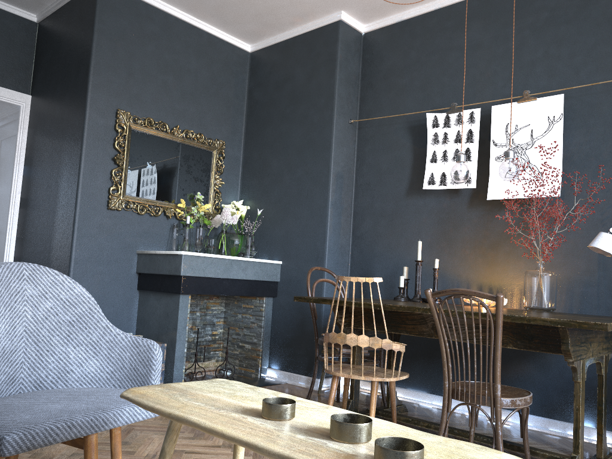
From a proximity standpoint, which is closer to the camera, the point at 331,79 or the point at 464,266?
the point at 464,266

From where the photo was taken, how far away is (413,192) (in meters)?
4.02

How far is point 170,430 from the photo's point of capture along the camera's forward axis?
108cm

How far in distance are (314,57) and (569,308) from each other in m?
2.77

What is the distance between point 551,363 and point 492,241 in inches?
33.4

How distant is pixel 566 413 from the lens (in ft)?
10.3

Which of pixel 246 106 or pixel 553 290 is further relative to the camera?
pixel 246 106

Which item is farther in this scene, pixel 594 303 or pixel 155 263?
pixel 155 263

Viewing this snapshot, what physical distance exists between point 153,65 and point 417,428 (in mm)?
3340

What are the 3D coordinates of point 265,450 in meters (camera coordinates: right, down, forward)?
(-0.06, 0.33, 0.82)

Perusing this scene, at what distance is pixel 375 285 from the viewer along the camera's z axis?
4.17 m

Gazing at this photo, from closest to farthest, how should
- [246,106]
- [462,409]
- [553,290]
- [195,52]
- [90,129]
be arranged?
1. [553,290]
2. [462,409]
3. [90,129]
4. [195,52]
5. [246,106]

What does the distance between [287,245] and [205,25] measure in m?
2.06

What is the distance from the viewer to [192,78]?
4.55m

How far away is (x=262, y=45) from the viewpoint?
16.1 ft

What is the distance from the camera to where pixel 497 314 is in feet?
6.57

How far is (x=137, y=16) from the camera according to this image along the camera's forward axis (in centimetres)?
417

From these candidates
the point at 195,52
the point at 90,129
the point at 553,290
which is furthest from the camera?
the point at 195,52

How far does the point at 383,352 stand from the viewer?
3400 mm

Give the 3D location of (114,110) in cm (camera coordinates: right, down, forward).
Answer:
(-145, -96, 402)

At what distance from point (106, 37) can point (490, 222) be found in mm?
3107

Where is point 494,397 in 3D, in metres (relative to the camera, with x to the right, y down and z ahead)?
(0.73, 0.62, 2.06)

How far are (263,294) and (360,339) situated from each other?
6.22 ft
